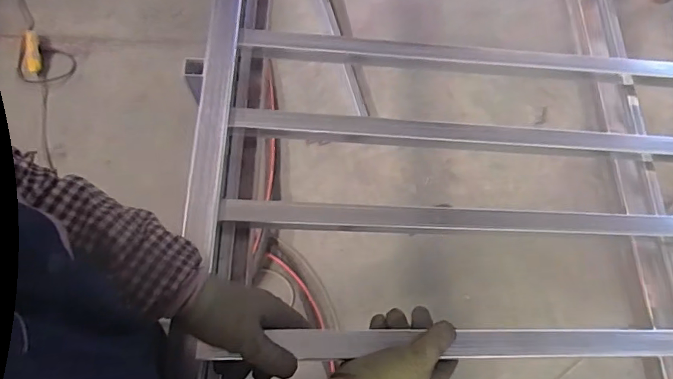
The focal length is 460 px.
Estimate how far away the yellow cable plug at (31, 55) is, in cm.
158.1
